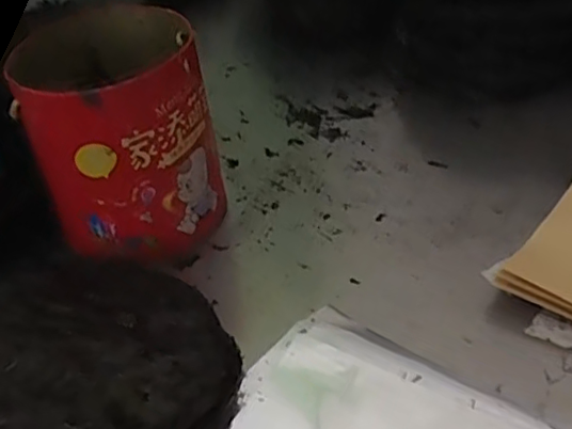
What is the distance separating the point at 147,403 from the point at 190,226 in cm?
20.6

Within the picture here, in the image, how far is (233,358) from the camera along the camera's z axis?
487mm

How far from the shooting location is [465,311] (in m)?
0.53

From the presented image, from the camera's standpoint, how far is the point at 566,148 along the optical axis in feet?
2.43

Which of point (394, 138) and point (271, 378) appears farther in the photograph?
point (394, 138)

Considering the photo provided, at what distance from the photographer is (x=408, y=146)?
2.402 ft

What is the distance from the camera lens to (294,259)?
1.940ft

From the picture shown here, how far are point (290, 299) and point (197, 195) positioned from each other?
12.8 centimetres

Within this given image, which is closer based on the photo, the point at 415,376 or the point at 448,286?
the point at 415,376

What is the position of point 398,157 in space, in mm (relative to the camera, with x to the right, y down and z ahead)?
(121, -61, 701)

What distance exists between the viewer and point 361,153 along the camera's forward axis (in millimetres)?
707

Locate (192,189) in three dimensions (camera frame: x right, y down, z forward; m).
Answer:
(-0.084, -0.023, 0.586)

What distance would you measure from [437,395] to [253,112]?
1.497ft

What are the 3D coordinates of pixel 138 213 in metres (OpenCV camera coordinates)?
(-0.128, 0.000, 0.565)

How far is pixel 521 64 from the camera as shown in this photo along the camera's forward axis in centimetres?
73.6

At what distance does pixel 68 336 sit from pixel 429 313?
0.908ft

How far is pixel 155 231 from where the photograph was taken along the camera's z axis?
58.0 cm

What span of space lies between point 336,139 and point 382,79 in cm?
13.8

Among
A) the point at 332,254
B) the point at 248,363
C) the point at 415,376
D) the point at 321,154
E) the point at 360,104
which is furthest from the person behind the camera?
the point at 360,104

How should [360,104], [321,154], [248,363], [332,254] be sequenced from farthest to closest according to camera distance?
[360,104], [321,154], [332,254], [248,363]

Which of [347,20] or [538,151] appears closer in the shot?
[538,151]

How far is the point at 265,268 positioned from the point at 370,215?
119mm

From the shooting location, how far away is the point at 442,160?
2.278ft
